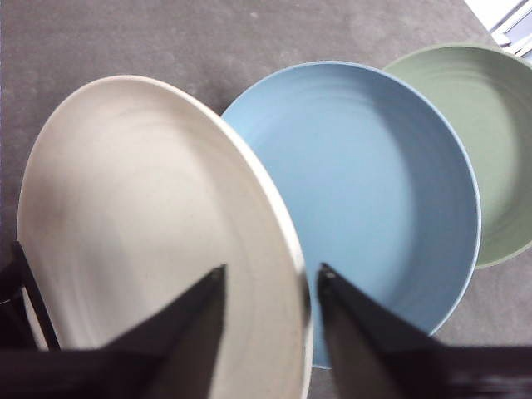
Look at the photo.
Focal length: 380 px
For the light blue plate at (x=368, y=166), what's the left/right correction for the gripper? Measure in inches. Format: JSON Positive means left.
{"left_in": -2.5}
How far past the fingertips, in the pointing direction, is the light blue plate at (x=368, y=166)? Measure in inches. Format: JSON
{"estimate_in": 5.1}
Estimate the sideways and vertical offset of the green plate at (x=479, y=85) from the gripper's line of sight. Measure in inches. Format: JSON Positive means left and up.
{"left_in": -7.0, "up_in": 2.0}
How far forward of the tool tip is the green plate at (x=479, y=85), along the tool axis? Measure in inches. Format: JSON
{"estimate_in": 8.8}
